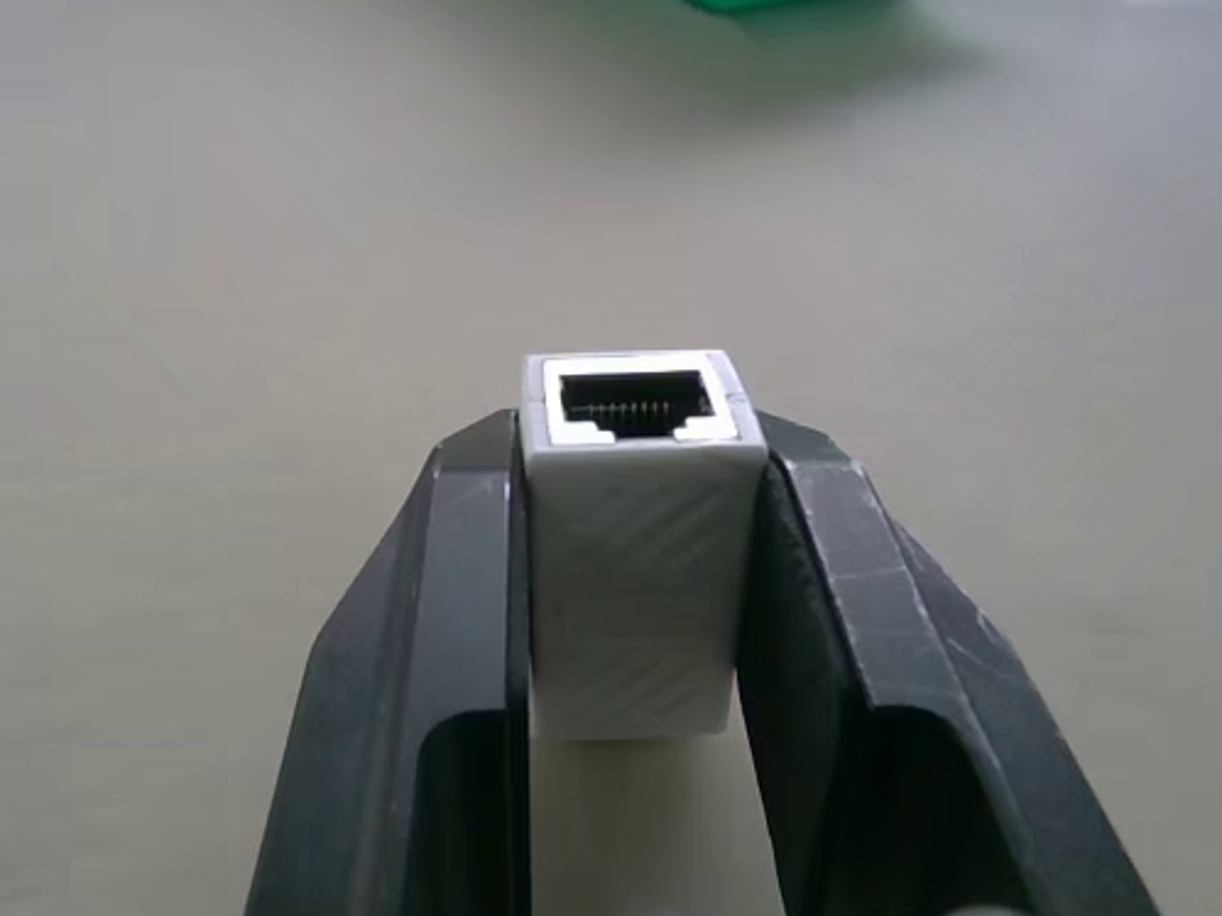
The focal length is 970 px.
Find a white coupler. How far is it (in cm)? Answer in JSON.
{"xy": [640, 537], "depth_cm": 8.2}
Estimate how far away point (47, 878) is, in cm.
8.3
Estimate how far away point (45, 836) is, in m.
0.086
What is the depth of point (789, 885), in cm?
7.1
